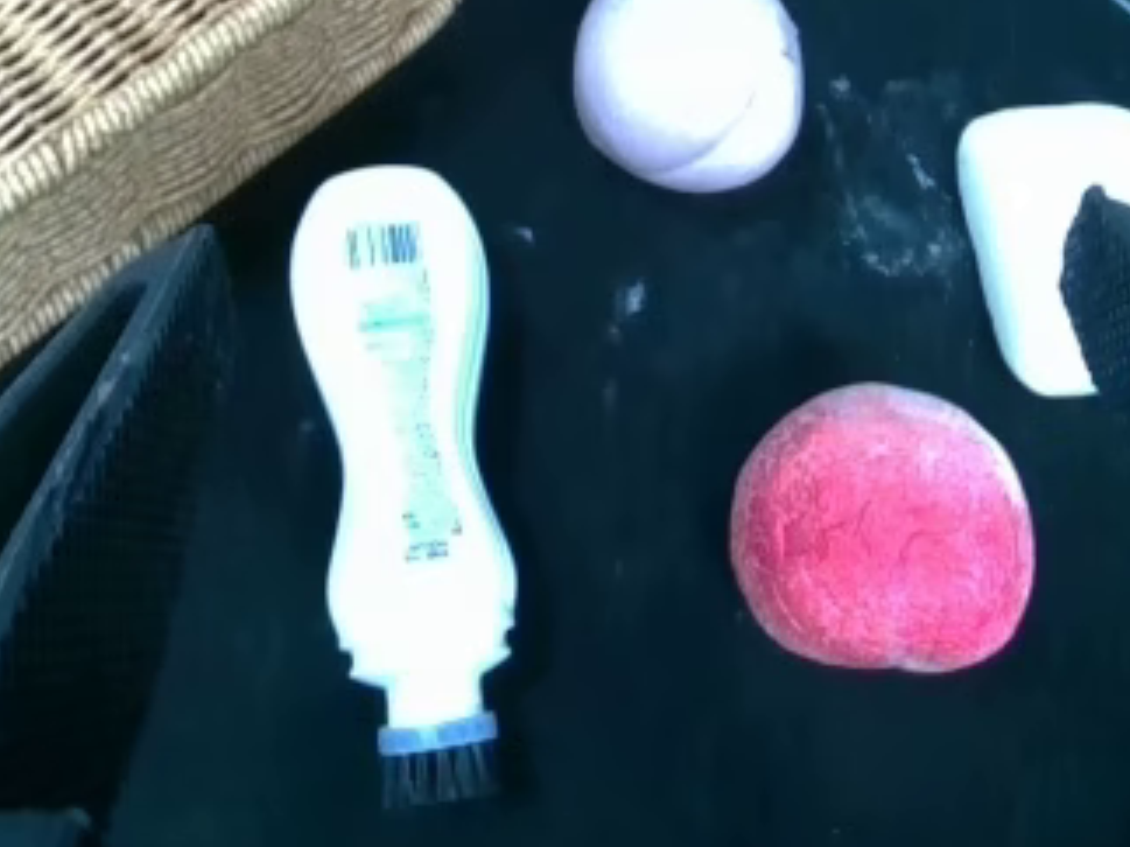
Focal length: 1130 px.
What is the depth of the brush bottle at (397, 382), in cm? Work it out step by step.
Real size ≈ 13.7 cm
Edges: (378, 166), (432, 751)
Size in pixels = √((432 - 378)² + (751 - 166)²) = 587 px
Distance from the camera = focal length · real size / size in pixels = 1130 · 13.7 / 587 = 26.4 cm
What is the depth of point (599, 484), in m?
0.297
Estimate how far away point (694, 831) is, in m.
0.270
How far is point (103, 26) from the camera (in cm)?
31.6
